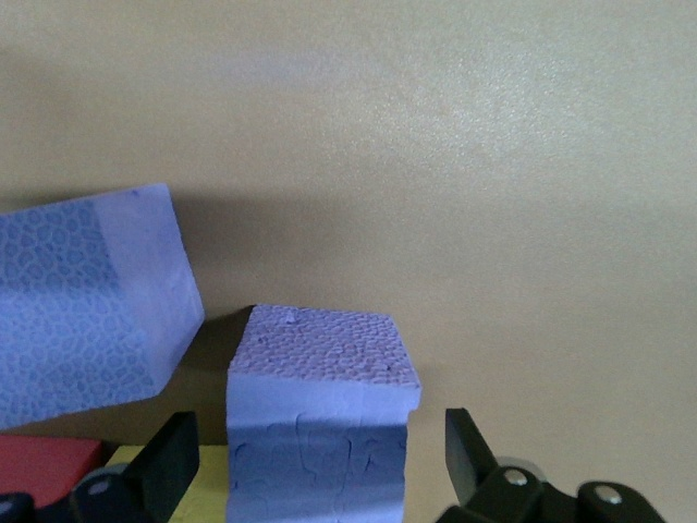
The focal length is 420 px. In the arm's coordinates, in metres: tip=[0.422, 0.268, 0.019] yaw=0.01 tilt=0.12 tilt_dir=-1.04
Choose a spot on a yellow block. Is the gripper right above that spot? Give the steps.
Yellow block: at (204, 500)
Going straight down, the gripper lands at: (323, 416)
Offset right in the picture: about -0.046 m
Offset up in the picture: about -0.029 m
Picture right, in the arm's axes = (cos(yaw), sin(yaw)) = (cos(0.01), sin(0.01)) = (1.000, 0.010)
Picture up, in the arm's axes = (-sin(yaw), cos(yaw)) = (-0.010, 1.000)
Move = offset right * picture right + offset up * picture up = -0.046 * (1.000, 0.010) + (-0.029) * (-0.010, 1.000) = (-0.046, -0.029) m
Goal = tip + move = (0.422, 0.268) + (-0.046, -0.029) = (0.376, 0.239) m
Distance to move = sqrt((-0.046)^2 + (-0.029)^2) = 0.054 m
Lined up (within 0.02 m)? 0.054 >= 0.02, so no
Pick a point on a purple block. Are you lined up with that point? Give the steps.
Purple block: at (102, 309)
Going straight down, the gripper lands at: (323, 416)
Offset right in the picture: about -0.057 m
Offset up in the picture: about 0.058 m
Picture right, in the arm's axes = (cos(yaw), sin(yaw)) = (cos(0.01), sin(0.01)) = (1.000, 0.010)
Picture up, in the arm's axes = (-sin(yaw), cos(yaw)) = (-0.010, 1.000)
Move = offset right * picture right + offset up * picture up = -0.057 * (1.000, 0.010) + 0.058 * (-0.010, 1.000) = (-0.058, 0.057) m
Goal = tip + move = (0.422, 0.268) + (-0.058, 0.057) = (0.364, 0.325) m
Distance to move = sqrt((-0.058)^2 + 0.057^2) = 0.081 m
Lined up (within 0.02 m)? 0.081 >= 0.02, so no
